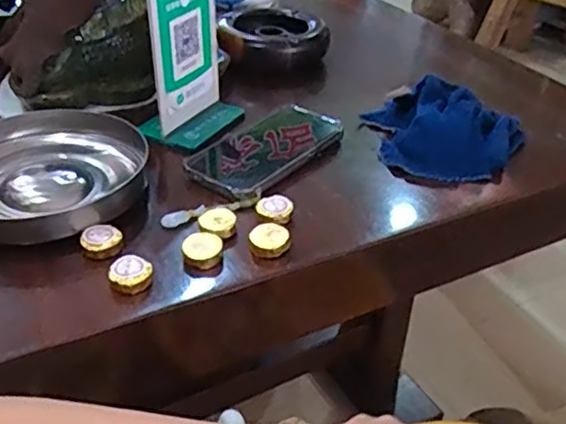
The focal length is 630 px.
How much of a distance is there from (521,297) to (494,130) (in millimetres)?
968

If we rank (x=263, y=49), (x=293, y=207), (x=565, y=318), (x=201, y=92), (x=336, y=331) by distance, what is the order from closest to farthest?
(x=293, y=207) < (x=201, y=92) < (x=263, y=49) < (x=336, y=331) < (x=565, y=318)

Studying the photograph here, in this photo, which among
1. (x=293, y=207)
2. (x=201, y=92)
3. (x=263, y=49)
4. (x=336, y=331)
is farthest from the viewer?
(x=336, y=331)

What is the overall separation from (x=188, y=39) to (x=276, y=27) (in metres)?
0.238

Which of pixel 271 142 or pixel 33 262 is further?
pixel 271 142

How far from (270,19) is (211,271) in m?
0.464

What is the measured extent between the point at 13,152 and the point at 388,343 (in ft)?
2.740

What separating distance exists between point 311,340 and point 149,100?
577 millimetres

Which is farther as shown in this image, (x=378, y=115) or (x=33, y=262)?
(x=378, y=115)

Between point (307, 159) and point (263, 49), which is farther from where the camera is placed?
point (263, 49)

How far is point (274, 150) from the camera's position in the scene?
2.408ft

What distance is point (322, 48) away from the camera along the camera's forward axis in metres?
0.819

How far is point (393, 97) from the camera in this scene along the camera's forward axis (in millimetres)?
692

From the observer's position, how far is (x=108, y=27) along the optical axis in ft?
2.168

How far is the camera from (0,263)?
48.2 cm

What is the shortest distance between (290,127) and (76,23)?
0.842 feet

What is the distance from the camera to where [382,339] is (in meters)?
1.213

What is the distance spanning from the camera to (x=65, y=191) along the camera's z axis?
1.862 feet

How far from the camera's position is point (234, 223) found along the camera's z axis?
50.9 cm

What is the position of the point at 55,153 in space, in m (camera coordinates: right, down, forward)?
(-0.222, -0.057, 0.607)

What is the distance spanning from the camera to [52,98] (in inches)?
25.63

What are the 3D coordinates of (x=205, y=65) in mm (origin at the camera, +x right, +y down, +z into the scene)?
(-82, -155, 659)

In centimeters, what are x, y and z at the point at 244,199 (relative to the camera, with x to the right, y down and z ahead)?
(-3.3, -1.1, 54.5)
